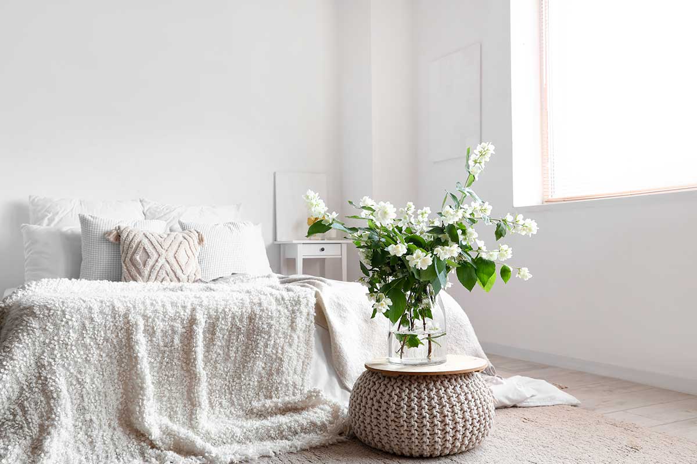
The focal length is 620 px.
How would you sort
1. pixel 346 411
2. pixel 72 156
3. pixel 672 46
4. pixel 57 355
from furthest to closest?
pixel 72 156, pixel 672 46, pixel 346 411, pixel 57 355

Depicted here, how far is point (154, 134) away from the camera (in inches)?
171

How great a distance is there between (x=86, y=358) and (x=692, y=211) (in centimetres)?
263

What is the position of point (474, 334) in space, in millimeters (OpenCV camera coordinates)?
(568, 465, 2814)

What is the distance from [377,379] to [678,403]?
154cm

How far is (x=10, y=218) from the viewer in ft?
12.7

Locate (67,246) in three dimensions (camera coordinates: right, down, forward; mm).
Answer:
(-1563, 82, 3469)

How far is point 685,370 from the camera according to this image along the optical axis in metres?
2.91

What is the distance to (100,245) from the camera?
330 centimetres

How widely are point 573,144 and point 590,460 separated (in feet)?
7.26

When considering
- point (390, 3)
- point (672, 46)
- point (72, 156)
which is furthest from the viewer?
point (390, 3)

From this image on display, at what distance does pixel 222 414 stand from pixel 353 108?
3239 mm

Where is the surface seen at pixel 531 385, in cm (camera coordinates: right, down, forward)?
(84, 71, 288)

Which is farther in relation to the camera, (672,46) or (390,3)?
(390,3)

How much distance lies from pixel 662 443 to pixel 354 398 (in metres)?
1.07

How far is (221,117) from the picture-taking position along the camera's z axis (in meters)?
4.59

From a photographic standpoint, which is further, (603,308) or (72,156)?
(72,156)

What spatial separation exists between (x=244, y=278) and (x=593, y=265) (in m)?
1.87

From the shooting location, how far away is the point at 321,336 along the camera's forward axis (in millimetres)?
2465

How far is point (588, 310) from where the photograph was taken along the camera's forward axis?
3.41 metres

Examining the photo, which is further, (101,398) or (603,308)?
(603,308)

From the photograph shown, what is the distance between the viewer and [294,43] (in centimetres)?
488

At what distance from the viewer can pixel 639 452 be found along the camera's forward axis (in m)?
2.05
